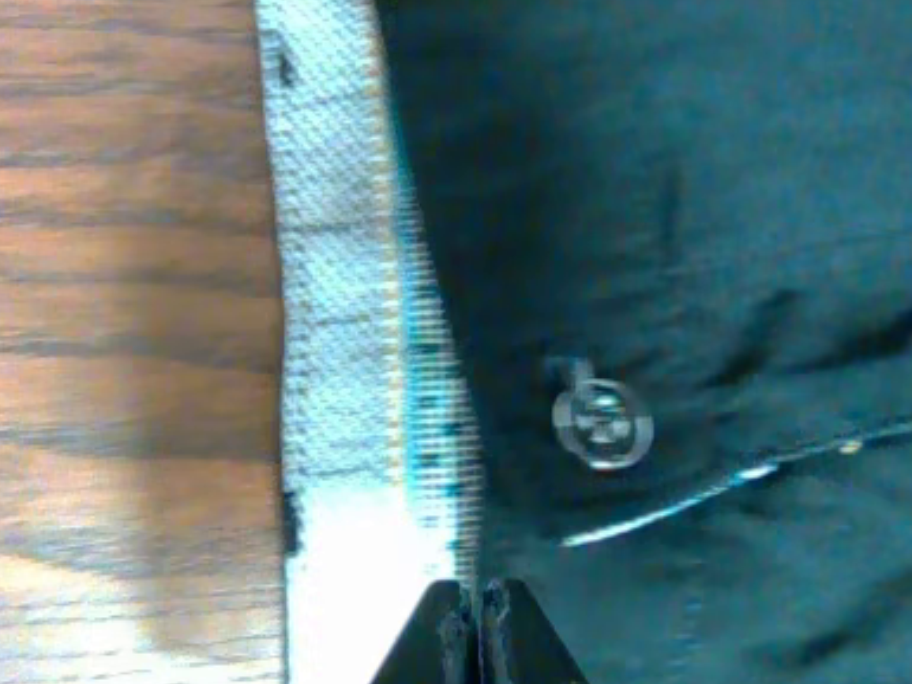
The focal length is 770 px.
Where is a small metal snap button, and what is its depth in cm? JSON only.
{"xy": [602, 424], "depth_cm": 13.2}
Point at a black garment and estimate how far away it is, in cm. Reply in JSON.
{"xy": [818, 152], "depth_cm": 14.4}
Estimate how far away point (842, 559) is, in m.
0.139
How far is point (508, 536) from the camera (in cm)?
12.8
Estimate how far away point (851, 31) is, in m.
0.146
